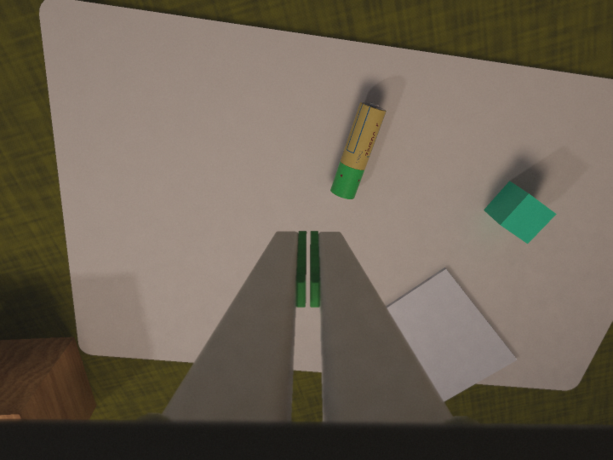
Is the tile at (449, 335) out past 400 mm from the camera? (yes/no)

no

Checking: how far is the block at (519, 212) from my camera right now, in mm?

227

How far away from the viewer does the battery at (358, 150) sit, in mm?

217

